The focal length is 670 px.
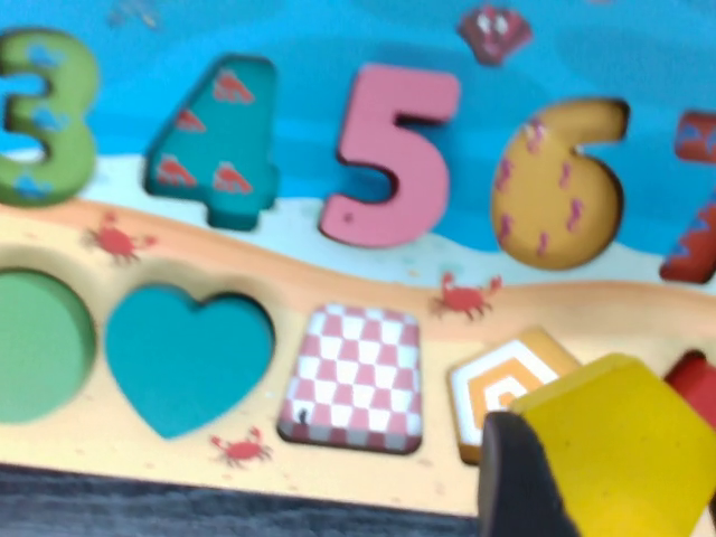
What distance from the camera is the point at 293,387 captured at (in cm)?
14.9

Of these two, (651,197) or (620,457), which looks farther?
(651,197)

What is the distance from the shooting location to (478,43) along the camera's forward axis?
0.138 metres

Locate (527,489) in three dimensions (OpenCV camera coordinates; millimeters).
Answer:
(22, 27, 85)

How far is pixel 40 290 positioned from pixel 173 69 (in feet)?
0.171

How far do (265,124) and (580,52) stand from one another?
66mm

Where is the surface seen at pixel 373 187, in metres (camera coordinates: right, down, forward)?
(0.005, -0.018, 0.140)

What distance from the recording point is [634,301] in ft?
0.472

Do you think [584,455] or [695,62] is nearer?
[584,455]

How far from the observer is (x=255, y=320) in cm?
13.8

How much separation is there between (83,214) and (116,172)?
11 millimetres

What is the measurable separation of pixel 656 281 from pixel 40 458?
13.7 centimetres

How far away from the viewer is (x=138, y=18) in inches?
5.38

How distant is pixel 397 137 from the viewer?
0.442 feet

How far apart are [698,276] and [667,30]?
0.168ft

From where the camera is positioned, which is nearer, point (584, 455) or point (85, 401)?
point (584, 455)

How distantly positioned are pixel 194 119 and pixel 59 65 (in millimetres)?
28

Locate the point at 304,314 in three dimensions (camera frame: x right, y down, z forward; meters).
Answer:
(-0.009, 0.008, 0.144)

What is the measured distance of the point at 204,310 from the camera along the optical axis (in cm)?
13.8

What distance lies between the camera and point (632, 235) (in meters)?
0.143

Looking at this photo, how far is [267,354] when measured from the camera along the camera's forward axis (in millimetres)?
139
